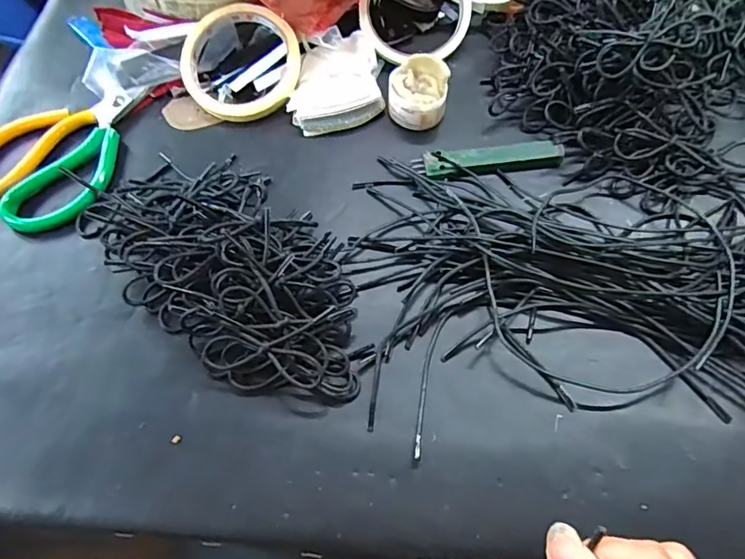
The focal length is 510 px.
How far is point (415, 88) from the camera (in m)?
0.37
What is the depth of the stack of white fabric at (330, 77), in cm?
40.6
